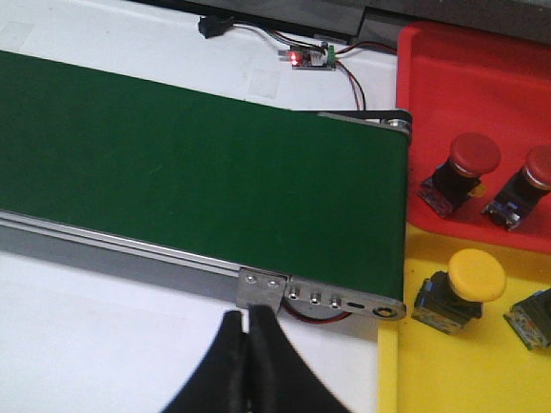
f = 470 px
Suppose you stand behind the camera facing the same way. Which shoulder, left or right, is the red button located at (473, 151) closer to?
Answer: right
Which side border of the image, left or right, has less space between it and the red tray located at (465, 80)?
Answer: right
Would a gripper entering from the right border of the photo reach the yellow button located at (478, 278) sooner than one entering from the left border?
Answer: yes
